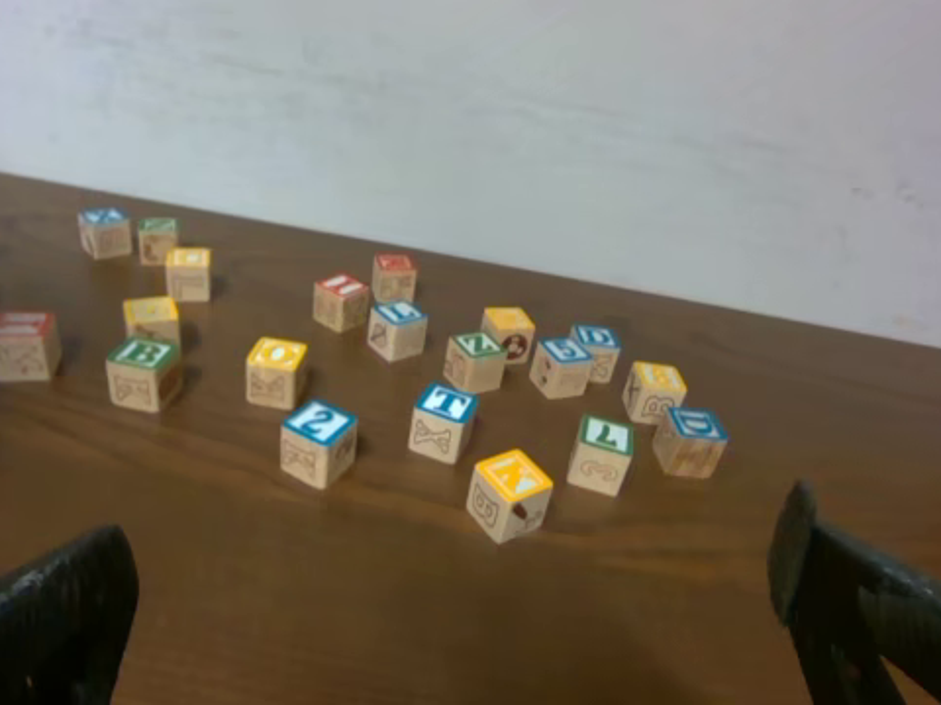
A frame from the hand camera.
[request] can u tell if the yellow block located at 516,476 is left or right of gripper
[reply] right
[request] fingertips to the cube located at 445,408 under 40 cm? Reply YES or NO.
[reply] YES
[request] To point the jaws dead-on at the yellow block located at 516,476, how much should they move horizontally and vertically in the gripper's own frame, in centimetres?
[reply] right: 3.3 cm; down: 11.6 cm
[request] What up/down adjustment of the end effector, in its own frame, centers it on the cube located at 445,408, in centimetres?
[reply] down: 10.6 cm
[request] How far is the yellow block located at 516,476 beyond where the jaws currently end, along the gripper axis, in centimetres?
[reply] 18.8 cm
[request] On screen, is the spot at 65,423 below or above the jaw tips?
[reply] above
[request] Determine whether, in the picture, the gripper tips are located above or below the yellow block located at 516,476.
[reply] below
